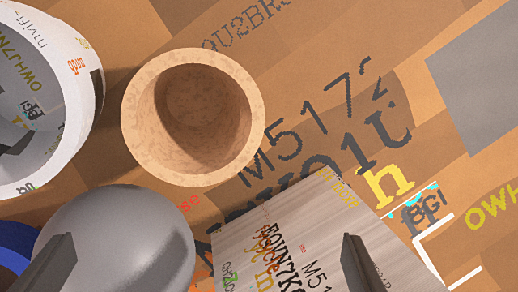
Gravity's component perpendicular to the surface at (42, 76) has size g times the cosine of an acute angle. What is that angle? 0 deg
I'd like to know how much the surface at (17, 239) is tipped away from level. 90 deg
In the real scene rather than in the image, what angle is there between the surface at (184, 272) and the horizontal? 62 deg
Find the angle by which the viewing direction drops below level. 70 deg
